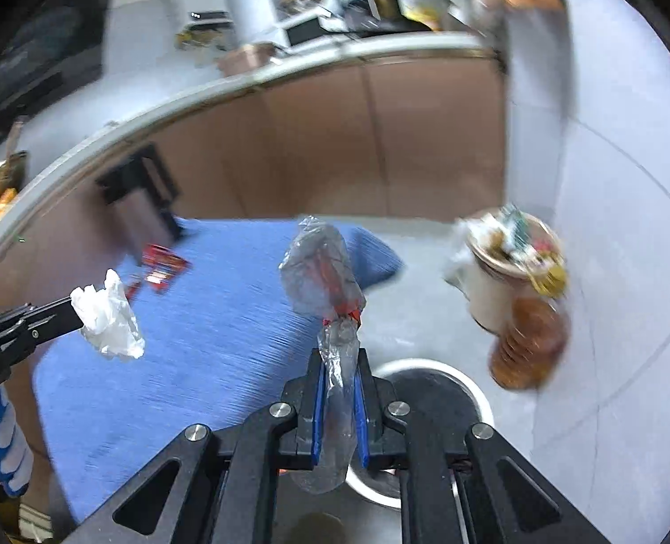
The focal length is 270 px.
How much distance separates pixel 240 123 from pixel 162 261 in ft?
2.376

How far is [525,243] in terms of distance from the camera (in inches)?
22.91

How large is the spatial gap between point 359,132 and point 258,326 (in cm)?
85.4

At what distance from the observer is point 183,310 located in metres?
0.357

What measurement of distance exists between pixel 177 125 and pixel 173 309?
63.5cm

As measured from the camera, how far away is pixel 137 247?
1.602 ft

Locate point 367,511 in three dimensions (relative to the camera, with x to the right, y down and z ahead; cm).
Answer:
(7.1, 52.5, 42.5)

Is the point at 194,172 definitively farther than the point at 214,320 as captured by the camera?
Yes

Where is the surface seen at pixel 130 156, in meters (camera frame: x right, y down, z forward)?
(-0.407, -0.237, 0.398)

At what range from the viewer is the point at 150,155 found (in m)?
0.411

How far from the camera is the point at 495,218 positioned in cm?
65.0

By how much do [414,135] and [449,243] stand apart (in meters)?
0.453

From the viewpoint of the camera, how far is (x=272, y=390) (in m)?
0.247

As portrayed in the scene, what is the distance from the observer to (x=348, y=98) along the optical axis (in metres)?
0.828

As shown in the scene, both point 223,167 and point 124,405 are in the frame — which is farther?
point 223,167

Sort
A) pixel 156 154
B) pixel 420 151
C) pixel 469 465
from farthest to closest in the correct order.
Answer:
1. pixel 420 151
2. pixel 156 154
3. pixel 469 465

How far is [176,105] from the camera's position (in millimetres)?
619

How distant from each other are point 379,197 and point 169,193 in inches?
31.42

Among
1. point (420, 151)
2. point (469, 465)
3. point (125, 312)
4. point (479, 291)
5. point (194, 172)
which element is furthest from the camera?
point (420, 151)

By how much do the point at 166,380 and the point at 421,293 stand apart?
80.7 cm

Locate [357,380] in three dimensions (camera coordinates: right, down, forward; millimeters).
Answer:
(8, 40, 96)

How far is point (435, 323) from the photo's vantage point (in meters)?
0.791

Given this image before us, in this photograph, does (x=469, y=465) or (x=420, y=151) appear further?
(x=420, y=151)
